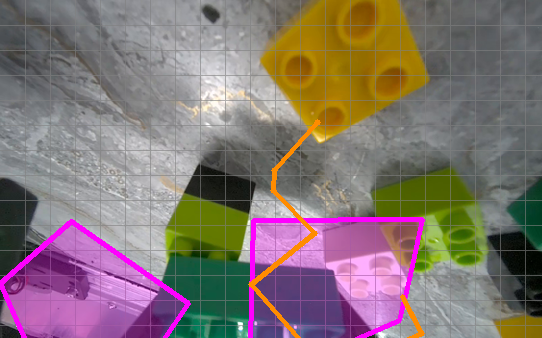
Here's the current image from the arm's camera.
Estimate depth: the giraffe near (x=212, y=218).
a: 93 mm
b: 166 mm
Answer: a: 93 mm
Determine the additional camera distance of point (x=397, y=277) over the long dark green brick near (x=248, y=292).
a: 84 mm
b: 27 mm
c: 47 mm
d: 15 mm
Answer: c: 47 mm
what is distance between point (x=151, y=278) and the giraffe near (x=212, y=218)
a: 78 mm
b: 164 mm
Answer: b: 164 mm
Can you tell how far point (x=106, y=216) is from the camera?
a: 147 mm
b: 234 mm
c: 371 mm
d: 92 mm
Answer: a: 147 mm
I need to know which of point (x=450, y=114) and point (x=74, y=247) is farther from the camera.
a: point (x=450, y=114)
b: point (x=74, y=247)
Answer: b: point (x=74, y=247)
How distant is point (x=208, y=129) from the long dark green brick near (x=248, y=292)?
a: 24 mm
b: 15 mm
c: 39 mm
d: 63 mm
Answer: d: 63 mm
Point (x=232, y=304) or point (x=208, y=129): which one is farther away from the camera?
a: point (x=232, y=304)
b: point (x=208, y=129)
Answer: b: point (x=208, y=129)
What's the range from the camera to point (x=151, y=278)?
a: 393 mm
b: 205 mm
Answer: b: 205 mm
